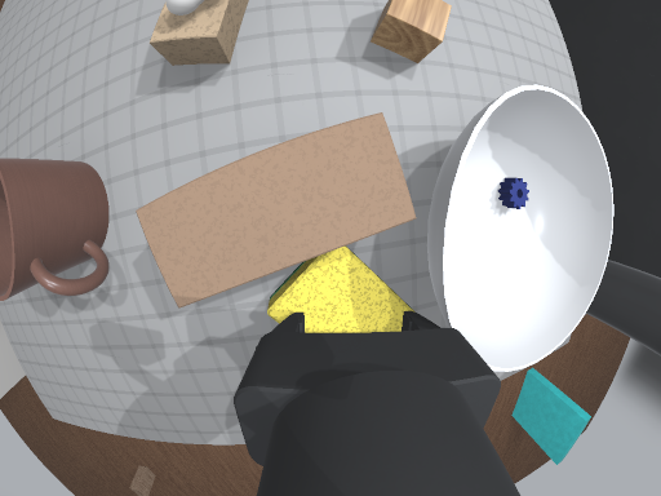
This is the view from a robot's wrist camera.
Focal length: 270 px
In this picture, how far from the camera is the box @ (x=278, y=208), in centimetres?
10.6
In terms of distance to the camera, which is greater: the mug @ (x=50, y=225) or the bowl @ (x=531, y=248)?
bowl
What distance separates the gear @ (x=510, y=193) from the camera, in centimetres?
18.1
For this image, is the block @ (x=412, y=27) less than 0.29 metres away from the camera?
yes
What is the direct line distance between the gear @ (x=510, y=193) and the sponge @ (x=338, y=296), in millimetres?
160
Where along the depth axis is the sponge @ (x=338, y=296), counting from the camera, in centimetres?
17.2
